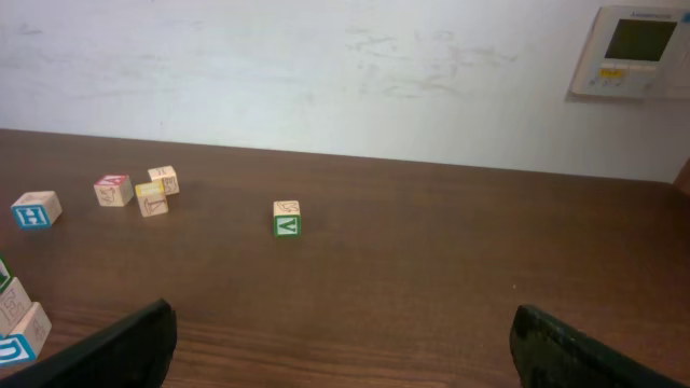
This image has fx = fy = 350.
### Do you need to move left to be aligned with the animal block seen at (286, 208)? (yes/no)
Yes

### How much further along its pointing direction must the tool tip go to reach the level of the animal block seen at (286, 208) in centimeters? Round it.
Approx. 29 centimetres

